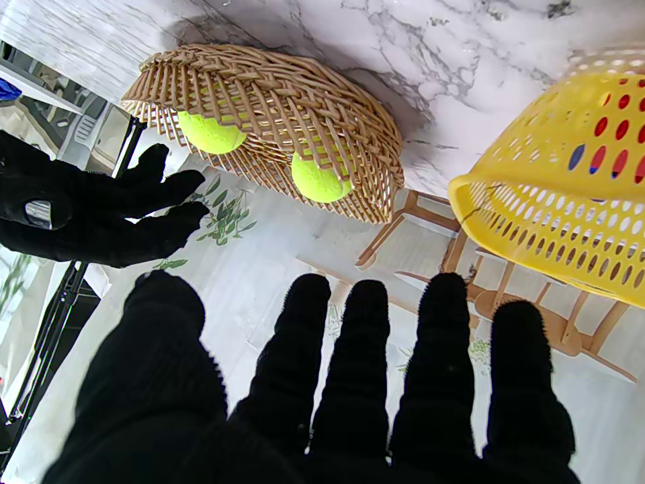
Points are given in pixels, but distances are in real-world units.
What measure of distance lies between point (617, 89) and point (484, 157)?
0.054 meters

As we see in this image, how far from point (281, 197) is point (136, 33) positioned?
0.546 m

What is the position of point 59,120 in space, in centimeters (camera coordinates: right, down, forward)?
(-130.0, -59.8, 188.9)

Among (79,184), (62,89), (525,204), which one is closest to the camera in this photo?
(525,204)

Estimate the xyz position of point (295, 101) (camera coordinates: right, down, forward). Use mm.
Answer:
(-18, -93, 249)

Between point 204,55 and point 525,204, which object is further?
point 204,55

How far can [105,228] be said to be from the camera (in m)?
0.248

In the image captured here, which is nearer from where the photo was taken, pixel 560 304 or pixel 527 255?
pixel 527 255

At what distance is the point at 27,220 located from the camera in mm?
187

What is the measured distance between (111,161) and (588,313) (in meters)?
1.476

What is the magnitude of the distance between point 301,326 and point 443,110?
0.199 metres

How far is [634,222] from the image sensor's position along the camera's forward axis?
0.227 m

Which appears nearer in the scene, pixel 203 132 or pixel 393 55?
pixel 393 55

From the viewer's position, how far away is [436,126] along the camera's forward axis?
281 mm

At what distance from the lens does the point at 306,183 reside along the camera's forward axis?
0.354m

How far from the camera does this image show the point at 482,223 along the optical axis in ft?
0.798

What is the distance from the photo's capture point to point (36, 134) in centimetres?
200.4

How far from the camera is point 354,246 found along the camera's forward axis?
2.565ft

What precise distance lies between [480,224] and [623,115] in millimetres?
116

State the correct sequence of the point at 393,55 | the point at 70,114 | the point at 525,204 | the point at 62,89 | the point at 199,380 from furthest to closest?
the point at 62,89 > the point at 70,114 > the point at 525,204 > the point at 393,55 > the point at 199,380

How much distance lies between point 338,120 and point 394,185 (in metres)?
0.089

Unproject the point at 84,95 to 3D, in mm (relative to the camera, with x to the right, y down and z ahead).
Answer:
(-1107, -678, 1777)

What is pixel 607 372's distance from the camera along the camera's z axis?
560 mm
